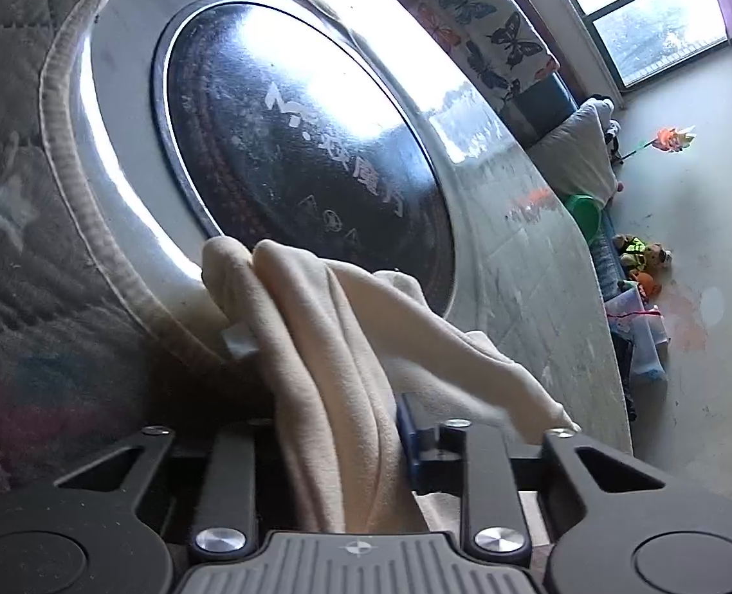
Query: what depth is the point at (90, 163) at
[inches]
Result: 5.4
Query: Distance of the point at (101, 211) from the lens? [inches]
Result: 5.4
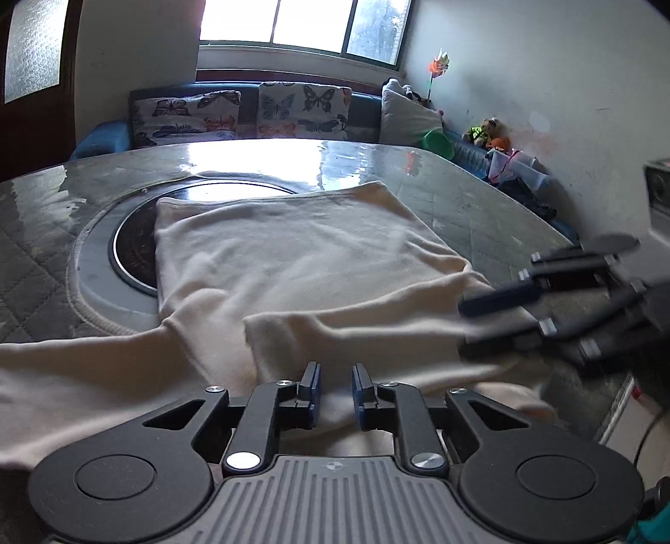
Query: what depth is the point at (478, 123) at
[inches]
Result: 88.0
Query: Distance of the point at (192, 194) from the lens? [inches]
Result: 14.0
